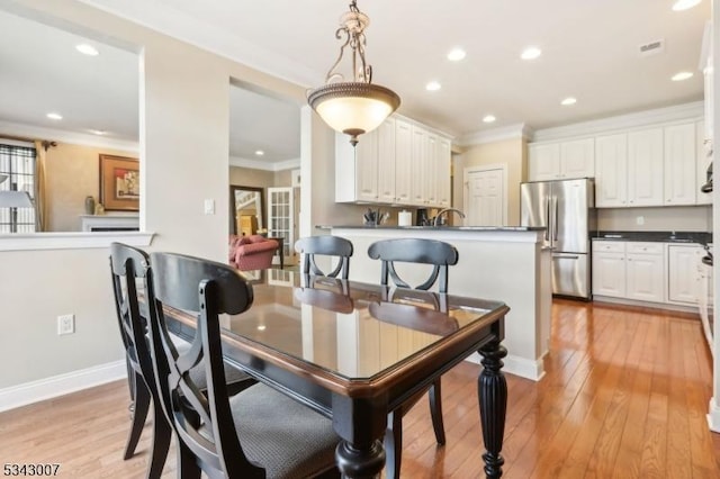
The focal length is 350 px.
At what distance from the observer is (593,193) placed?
16.6 feet

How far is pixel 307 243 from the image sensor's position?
2.37m

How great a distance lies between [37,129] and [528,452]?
7.80 metres

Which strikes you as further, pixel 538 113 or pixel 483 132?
pixel 483 132

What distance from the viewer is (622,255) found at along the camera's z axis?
4688mm

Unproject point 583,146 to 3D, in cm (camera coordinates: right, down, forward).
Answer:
(327, -136, 517)

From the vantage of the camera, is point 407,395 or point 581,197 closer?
point 407,395

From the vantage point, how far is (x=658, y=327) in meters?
3.65

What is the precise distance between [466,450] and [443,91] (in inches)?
146

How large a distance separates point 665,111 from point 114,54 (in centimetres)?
645

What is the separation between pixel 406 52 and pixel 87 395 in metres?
3.57

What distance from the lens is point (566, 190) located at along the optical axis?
497 centimetres

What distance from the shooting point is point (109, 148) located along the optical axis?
6527 mm

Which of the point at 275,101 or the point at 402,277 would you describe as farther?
the point at 275,101

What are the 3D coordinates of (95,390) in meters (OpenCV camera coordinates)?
(-1.71, 0.98, 2.28)

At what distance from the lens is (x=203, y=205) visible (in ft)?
9.21

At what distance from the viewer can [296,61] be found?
3375 mm

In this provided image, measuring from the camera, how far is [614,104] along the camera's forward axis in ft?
14.8

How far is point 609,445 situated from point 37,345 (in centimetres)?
323

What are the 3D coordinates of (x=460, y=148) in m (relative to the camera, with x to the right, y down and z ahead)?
(1.76, -1.58, 6.16)

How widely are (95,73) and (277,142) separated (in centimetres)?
331

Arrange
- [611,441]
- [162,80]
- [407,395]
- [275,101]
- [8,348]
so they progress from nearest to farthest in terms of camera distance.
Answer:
[407,395] < [611,441] < [8,348] < [162,80] < [275,101]

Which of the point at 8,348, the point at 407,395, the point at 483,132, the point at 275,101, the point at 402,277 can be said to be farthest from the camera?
the point at 483,132
